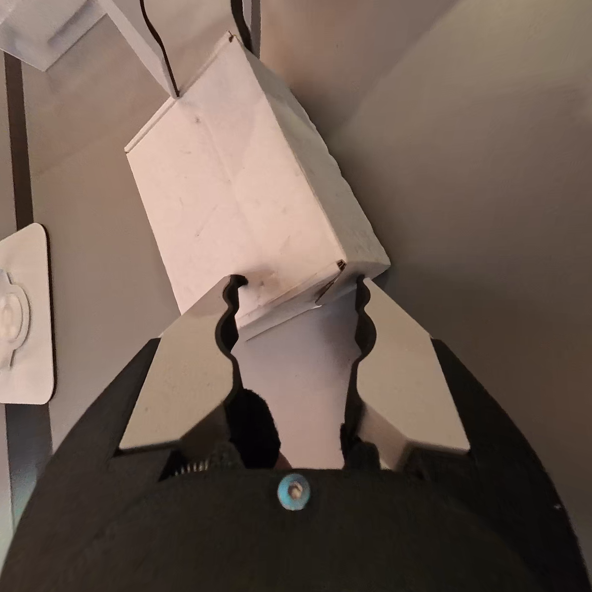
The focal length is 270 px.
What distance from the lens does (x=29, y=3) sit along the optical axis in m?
0.281

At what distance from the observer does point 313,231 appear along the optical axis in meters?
0.130

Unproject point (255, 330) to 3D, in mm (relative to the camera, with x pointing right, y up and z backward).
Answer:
(-28, -24, -182)

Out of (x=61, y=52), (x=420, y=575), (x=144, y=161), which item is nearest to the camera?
(x=420, y=575)

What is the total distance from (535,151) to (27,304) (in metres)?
0.508

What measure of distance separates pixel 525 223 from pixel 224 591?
0.180 metres

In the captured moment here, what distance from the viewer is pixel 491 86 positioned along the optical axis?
0.147 m

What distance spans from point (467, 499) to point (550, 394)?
0.122 m

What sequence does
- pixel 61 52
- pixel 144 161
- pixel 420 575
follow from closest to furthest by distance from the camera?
pixel 420 575, pixel 144 161, pixel 61 52

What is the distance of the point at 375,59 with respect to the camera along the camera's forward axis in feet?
0.572

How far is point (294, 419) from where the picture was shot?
18.6 cm

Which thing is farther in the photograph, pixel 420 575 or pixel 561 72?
pixel 561 72

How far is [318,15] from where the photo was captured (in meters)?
0.192

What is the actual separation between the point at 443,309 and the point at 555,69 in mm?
127

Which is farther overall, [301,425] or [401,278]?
[301,425]

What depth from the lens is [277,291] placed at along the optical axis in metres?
0.138

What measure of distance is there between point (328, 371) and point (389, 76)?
18.8 cm

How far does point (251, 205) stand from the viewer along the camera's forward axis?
0.146 metres

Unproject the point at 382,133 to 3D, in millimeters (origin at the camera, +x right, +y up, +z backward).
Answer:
(53, 100, -170)

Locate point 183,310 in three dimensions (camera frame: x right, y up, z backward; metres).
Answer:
(-0.070, -0.010, -0.166)

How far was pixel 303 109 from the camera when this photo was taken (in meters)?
0.194
